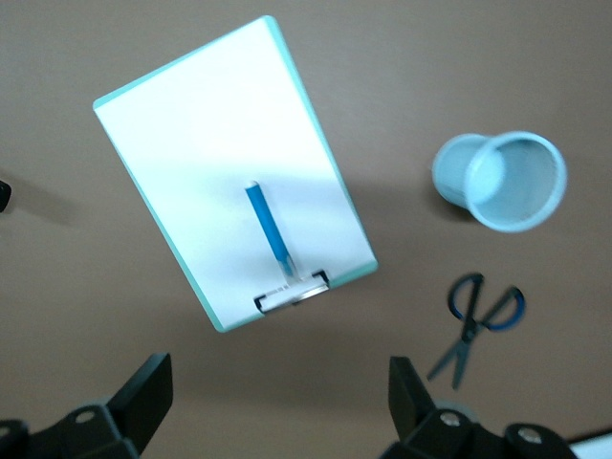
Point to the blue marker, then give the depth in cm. (270, 234), 43.0 cm
